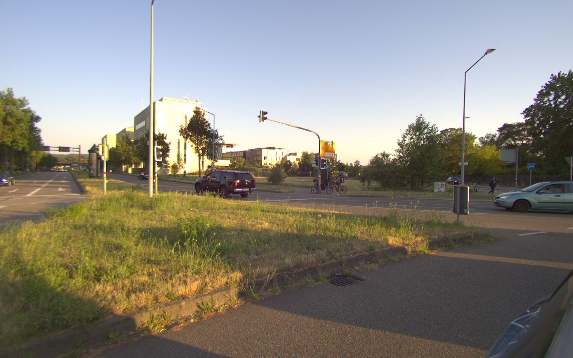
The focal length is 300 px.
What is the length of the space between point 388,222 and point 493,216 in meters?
5.99

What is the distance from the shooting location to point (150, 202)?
37.1 ft

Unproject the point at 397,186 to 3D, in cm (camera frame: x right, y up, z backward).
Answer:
(1241, -112, -3219)

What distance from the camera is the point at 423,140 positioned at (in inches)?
1237

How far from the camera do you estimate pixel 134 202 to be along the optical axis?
12.3 m

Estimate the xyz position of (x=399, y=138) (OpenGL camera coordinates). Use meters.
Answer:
(12.68, 3.84, -32.14)

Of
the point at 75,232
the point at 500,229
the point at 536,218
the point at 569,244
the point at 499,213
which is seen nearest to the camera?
the point at 75,232

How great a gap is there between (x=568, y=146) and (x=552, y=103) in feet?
35.6

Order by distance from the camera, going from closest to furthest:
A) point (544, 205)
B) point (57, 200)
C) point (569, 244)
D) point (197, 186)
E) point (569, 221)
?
point (569, 244)
point (569, 221)
point (544, 205)
point (57, 200)
point (197, 186)

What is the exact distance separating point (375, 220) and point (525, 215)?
8.09m

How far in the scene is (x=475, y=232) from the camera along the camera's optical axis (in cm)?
707

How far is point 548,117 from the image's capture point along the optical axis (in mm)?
53826

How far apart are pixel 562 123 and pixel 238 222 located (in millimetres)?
63931

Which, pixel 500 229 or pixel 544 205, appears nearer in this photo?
pixel 500 229

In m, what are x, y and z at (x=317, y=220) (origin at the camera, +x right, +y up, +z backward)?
(0.95, -1.19, -8.20)

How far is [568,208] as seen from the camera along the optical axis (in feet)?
43.6

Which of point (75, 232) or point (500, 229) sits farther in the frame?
point (500, 229)

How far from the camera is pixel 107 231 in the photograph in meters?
6.39

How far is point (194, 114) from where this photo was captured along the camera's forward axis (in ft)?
149

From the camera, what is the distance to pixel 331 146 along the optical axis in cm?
2672

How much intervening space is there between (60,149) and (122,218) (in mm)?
80991

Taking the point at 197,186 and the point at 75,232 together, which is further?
the point at 197,186

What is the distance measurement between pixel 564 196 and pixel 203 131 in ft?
132
